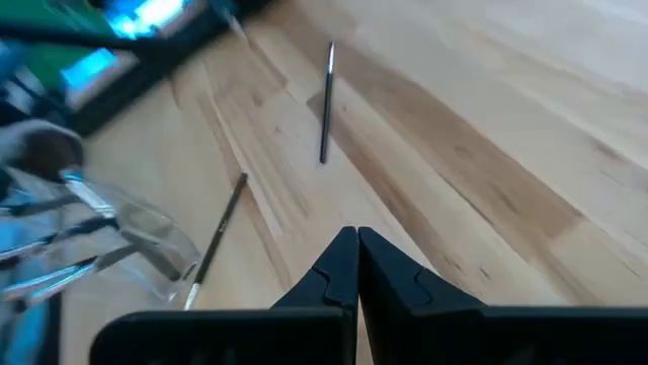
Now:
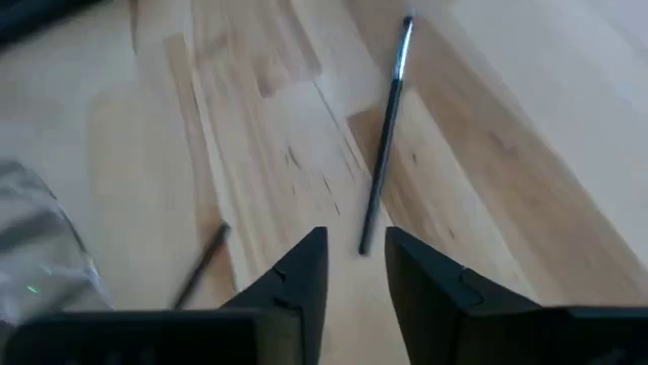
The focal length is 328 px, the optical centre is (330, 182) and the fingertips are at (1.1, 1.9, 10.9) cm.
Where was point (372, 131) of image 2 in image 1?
[320, 103]
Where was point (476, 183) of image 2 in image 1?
[380, 111]
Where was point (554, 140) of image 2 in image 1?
[416, 77]
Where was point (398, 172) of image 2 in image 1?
[336, 118]
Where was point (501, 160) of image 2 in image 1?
[390, 95]
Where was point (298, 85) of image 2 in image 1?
[276, 94]
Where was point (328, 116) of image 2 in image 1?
[295, 104]
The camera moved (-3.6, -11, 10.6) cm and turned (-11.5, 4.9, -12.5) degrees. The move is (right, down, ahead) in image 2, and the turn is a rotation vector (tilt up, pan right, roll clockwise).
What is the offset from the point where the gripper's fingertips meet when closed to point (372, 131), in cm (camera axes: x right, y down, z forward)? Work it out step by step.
In image 1: (320, 103)
Lens distortion: small
With the camera's turn undone = (320, 103) rotated by (11.5, -4.9, 12.5) degrees = (316, 25)
Disparity in y = 25 − 131 = -106 px
Pixels from centre = 25 − 182 = -157 px
Depth = (focal length × move down − pixels from centre × move ahead) / disparity = (328 × (-11) − (-157) × 10.6) / (-106) = (-3608 − (-1664.2)) / (-106) = -1943.8 / (-106) = 18.3 cm
Right of the camera = (x − centre x) × depth / focal length = (372 − 330) × 18.3 / 328 = 2.3 cm
Down from the camera = (y − centre y) × depth / focal length = (131 − 182) × 18.3 / 328 = -2.8 cm
From the fingertips = (right, down, depth) − fingertips = (2.3, -2.8, 18.3) − (1.1, 1.9, 10.9) = (1.2, -4.7, 7.4) cm
Between the fingers? no
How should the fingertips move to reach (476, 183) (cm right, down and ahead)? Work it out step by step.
In image 1: (380, 111)
Lens distortion: small
With the camera's turn undone = (380, 111) rotated by (11.5, -4.9, 12.5) degrees = (376, 50)
Disparity in y = 50 − 183 = -133 px
Pixels from centre = 50 − 182 = -132 px
Depth = (focal length × move down − pixels from centre × move ahead) / disparity = (328 × (-11) − (-132) × 10.6) / (-133) = (-3608 − (-1399.2)) / (-133) = -2208.8 / (-133) = 16.6 cm
Right of the camera = (x − centre x) × depth / focal length = (476 − 330) × 16.6 / 328 = 7.4 cm
Down from the camera = (y − centre y) × depth / focal length = (183 − 182) × 16.6 / 328 = 0.1 cm
From the fingertips = (right, down, depth) − fingertips = (7.4, 0.1, 16.6) − (1.1, 1.9, 10.9) = (6.3, -1.8, 5.7) cm
Between the fingers? no
